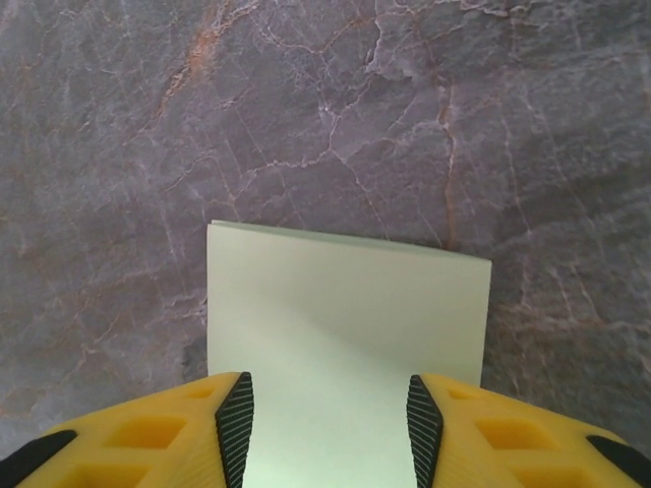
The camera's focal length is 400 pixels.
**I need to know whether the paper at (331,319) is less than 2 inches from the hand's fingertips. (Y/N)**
Y

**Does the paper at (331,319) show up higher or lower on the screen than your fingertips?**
higher

